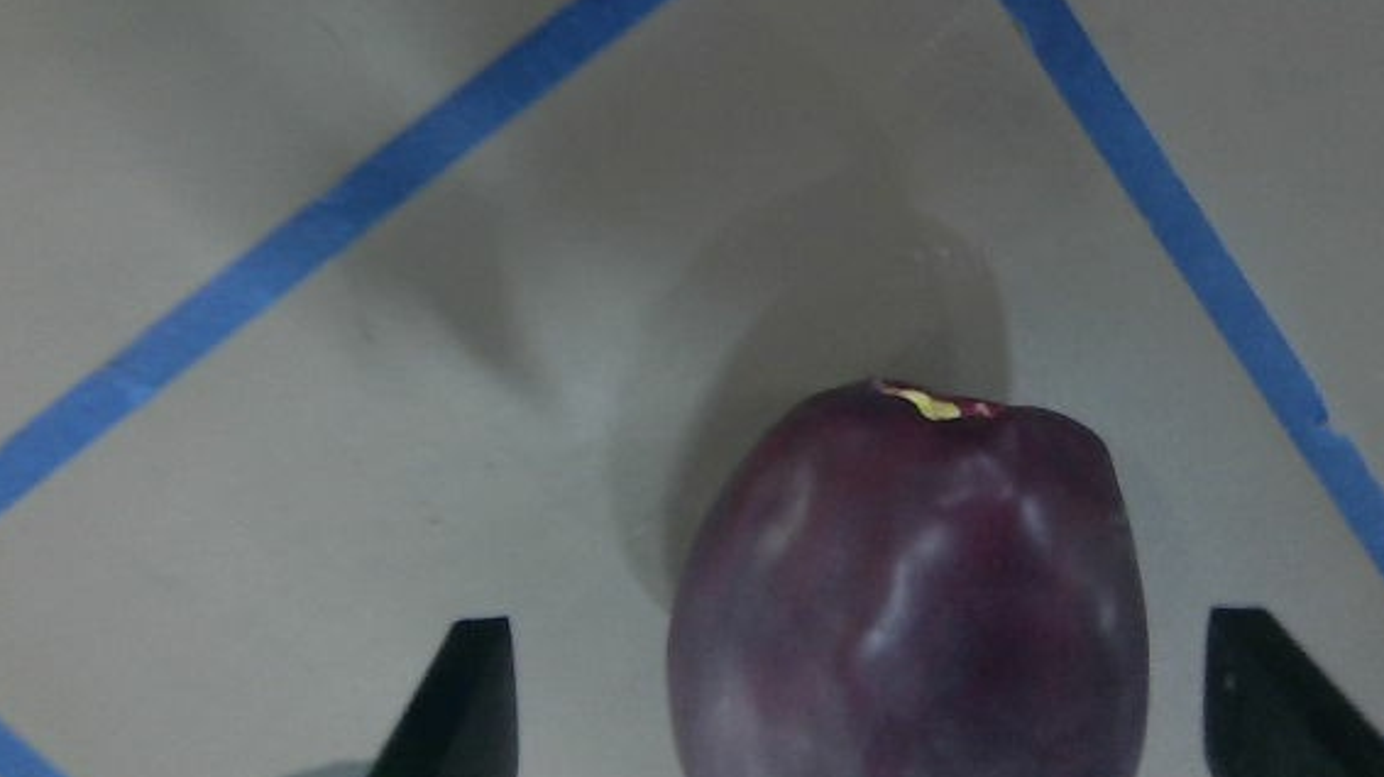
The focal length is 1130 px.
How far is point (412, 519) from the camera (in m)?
0.212
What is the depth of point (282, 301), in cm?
19.8
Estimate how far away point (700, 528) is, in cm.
20.2
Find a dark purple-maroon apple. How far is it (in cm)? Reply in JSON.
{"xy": [908, 616], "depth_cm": 16.3}
